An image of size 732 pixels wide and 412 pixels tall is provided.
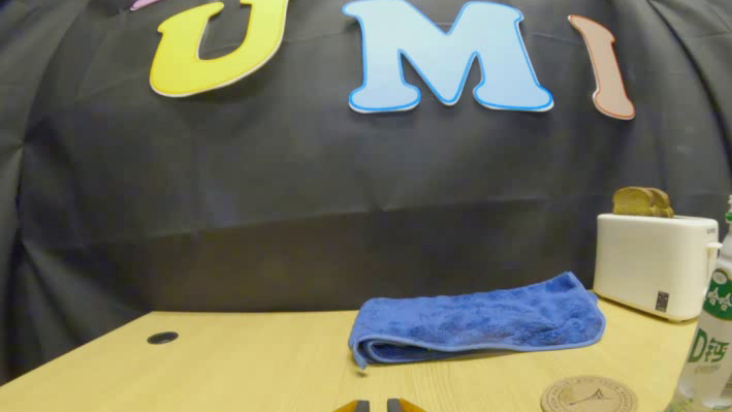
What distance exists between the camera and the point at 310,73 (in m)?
0.604

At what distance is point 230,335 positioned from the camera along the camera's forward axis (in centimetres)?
49.5

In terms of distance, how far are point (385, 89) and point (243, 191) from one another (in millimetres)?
340

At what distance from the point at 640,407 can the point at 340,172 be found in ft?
1.917

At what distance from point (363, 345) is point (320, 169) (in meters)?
0.359

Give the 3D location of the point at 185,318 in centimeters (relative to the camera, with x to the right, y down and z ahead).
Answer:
(-38.3, 24.8, 58.9)

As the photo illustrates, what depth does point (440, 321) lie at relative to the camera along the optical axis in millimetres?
405

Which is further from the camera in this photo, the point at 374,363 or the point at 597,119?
the point at 597,119

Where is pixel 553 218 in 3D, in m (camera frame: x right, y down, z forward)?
(0.367, 0.014, 0.586)

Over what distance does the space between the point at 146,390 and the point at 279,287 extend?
35.7cm

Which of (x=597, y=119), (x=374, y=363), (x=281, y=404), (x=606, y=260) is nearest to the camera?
(x=281, y=404)

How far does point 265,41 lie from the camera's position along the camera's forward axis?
60.0cm

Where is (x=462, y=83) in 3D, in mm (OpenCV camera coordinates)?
(176, -273, 583)

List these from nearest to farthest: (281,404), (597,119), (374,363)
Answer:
(281,404) < (374,363) < (597,119)

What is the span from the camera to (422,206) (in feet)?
1.940

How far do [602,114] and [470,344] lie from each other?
0.632m

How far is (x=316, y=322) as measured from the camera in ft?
1.816

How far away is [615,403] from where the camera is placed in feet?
0.603

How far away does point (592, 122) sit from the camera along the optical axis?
58.1cm

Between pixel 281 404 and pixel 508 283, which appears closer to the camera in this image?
pixel 281 404

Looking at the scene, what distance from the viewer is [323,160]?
60.0 centimetres

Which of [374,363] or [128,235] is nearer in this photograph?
[374,363]

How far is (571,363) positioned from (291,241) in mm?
505
